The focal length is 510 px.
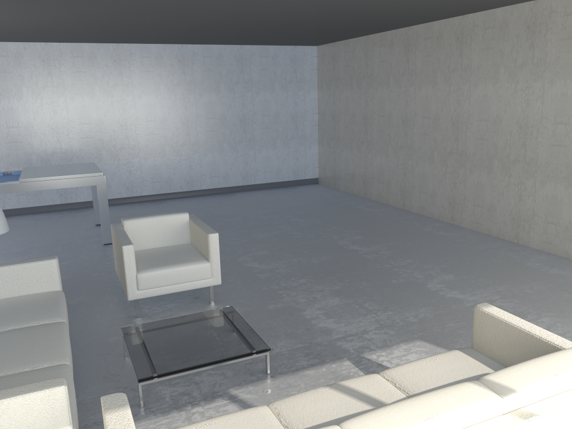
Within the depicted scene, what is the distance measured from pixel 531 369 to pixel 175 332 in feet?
7.04

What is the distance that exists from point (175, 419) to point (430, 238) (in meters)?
3.99

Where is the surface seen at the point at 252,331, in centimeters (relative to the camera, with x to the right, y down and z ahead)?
(-22, 75, 327)

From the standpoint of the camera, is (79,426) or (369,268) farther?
(369,268)

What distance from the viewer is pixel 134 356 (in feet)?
9.81

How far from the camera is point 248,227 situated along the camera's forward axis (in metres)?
6.66

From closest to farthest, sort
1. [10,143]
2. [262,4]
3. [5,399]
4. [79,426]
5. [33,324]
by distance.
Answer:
[5,399]
[79,426]
[33,324]
[262,4]
[10,143]

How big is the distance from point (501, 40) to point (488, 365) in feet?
13.9

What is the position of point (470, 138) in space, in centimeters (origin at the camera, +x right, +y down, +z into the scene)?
(219, -90, 609)

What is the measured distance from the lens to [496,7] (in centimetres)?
549

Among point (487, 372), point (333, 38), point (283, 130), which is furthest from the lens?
point (283, 130)

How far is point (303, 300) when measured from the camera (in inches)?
166

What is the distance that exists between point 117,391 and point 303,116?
23.3ft

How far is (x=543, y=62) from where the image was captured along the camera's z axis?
509 centimetres

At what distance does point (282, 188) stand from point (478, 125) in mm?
4138

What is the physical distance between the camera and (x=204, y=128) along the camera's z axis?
28.4 ft

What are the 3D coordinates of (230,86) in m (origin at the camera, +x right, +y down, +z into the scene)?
(-0.95, -2.17, 8.69)

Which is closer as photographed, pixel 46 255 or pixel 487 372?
pixel 487 372

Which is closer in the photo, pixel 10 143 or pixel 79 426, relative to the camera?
pixel 79 426

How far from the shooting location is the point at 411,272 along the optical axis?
189 inches

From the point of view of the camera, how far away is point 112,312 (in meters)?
4.09

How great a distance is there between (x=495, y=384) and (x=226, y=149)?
751cm

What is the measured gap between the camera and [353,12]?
556cm
